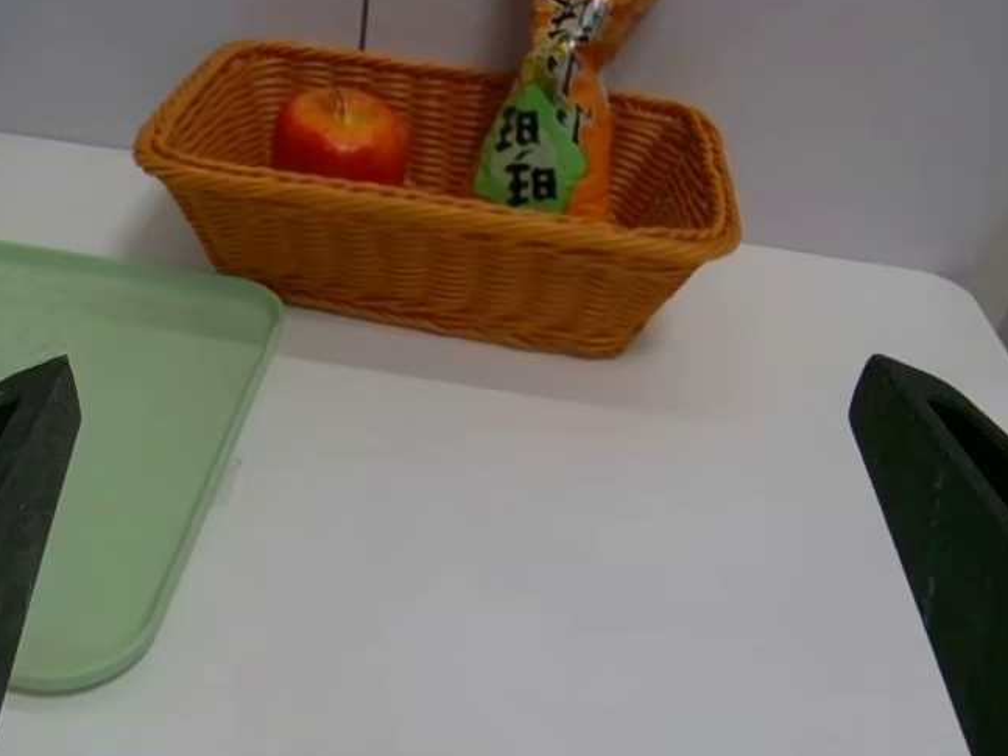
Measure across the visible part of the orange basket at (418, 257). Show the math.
True size ~ 28.0 cm
Edge pixels: (135, 144), (732, 248)
Size in the image = sqrt((732 - 135)**2 + (248 - 144)**2) = 606 px
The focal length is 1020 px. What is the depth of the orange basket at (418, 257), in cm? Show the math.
Depth = focal length * true size / size in the image = 1020 * 28.0 / 606 = 47.1 cm
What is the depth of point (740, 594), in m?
0.406
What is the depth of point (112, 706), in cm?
33.4
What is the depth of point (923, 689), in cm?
37.4
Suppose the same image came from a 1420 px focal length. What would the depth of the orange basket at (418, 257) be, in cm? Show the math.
Depth = focal length * true size / size in the image = 1420 * 28.0 / 606 = 65.6 cm
